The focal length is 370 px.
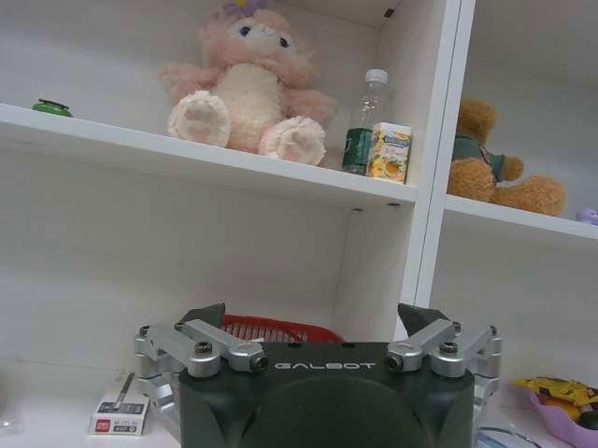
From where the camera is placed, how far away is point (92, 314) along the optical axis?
0.589m

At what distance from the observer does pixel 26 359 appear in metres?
0.571

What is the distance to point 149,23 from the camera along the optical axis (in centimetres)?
60.4

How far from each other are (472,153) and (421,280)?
25.9 cm

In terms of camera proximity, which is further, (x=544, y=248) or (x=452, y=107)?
(x=544, y=248)

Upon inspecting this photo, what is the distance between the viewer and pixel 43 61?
0.576m

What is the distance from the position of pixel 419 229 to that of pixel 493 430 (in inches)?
13.97

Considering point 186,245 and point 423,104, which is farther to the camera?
point 186,245

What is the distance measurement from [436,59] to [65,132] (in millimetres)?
420

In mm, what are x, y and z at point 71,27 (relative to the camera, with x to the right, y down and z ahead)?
(-357, -321, 583)

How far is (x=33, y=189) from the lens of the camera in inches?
22.64

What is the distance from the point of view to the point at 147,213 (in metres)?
0.605

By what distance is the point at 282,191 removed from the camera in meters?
0.534

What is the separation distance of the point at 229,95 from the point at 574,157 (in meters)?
0.716

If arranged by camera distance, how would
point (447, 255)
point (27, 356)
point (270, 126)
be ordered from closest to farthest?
point (270, 126) → point (27, 356) → point (447, 255)

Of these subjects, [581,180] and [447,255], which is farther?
[581,180]

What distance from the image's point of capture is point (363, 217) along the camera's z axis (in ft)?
1.949

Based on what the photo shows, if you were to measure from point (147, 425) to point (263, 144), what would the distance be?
1.248 feet

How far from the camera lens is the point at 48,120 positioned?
36.0 centimetres

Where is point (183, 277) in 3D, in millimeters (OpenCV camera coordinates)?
(-186, 85, 614)

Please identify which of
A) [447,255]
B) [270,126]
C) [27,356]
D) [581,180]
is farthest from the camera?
[581,180]

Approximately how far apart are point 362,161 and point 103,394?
0.490 m

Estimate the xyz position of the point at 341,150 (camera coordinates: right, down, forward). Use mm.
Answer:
(84, -136, 650)
